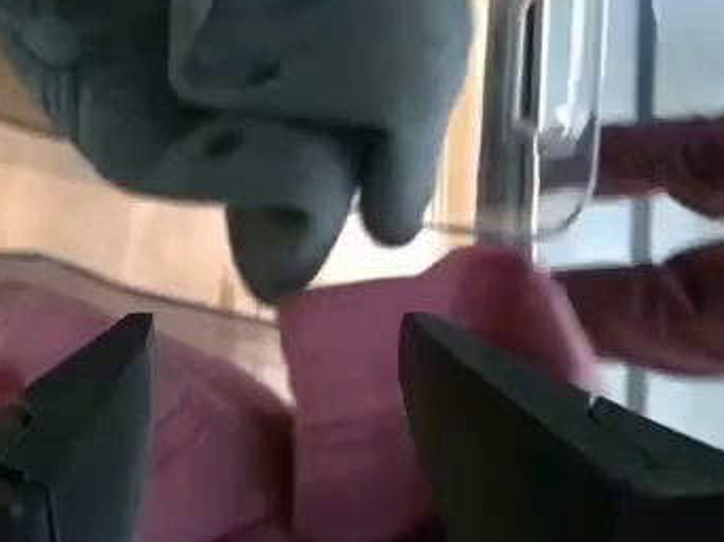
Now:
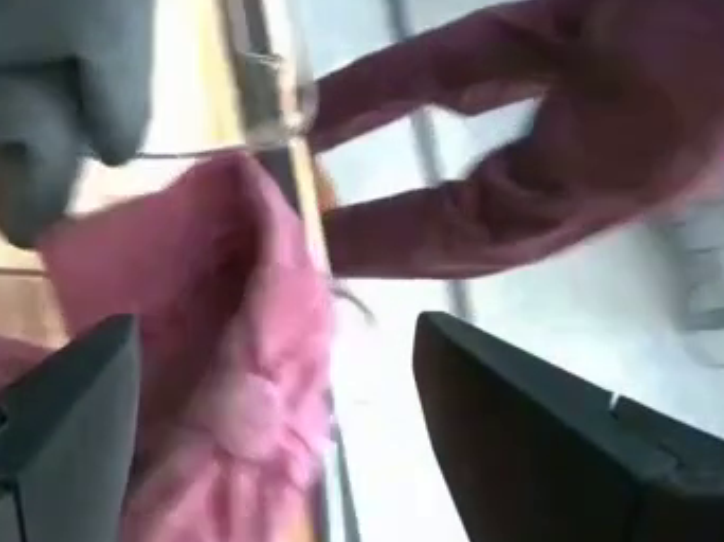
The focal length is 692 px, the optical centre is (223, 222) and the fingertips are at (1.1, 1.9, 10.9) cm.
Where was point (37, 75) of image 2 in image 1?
[327, 135]
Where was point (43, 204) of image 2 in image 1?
[297, 273]
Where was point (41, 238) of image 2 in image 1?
[284, 306]
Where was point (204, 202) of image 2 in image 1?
[463, 297]
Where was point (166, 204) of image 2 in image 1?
[418, 291]
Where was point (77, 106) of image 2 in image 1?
[362, 181]
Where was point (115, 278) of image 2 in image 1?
[357, 368]
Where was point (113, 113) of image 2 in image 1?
[404, 197]
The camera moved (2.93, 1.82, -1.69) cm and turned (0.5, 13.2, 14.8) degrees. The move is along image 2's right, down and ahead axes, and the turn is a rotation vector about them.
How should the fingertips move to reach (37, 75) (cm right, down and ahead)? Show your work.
Match in image 1: (327, 135)
Lens distortion: small
Corrected for the turn = (327, 135) rotated by (-0.5, -13.2, -14.8) degrees = (144, 138)
Disparity in x = 144 − 37 = 107 px
Pixels from centre = 144 − 223 = -79 px
Depth = (focal length × move right − pixels from centre × move ahead) / disparity = (692 × 2.93 − (-79) × (-1.69)) / 107 = (2027.56 − 133.51) / 107 = 1894.05 / 107 = 17.7 cm
Right of the camera = (x − centre x) × depth / focal length = (37 − 223) × 17.7 / 692 = -4.8 cm
Down from the camera = (y − centre y) × depth / focal length = (75 − 222) × 17.7 / 692 = -3.8 cm
From the fingertips = (right, down, depth) − fingertips = (-4.8, -3.8, 17.7) − (1.1, 1.9, 10.9) = (-5.9, -5.7, 6.8) cm
Is that point where the fingertips would close? no
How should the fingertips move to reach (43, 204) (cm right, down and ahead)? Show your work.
Match in image 1: (297, 273)
Lens distortion: small
Corrected for the turn = (297, 273) rotated by (-0.5, -13.2, -14.8) degrees = (150, 279)
Disparity in x = 150 − 43 = 107 px
Pixels from centre = 150 − 223 = -73 px
Depth = (focal length × move right − pixels from centre × move ahead) / disparity = (692 × 2.93 − (-73) × (-1.69)) / 107 = (2027.56 − 123.37) / 107 = 1904.19 / 107 = 17.8 cm
Right of the camera = (x − centre x) × depth / focal length = (43 − 223) × 17.8 / 692 = -4.6 cm
Down from the camera = (y − centre y) × depth / focal length = (204 − 222) × 17.8 / 692 = -0.5 cm
From the fingertips = (right, down, depth) − fingertips = (-4.6, -0.5, 17.8) − (1.1, 1.9, 10.9) = (-5.7, -2.4, 6.9) cm
Is that point where the fingertips would close? no
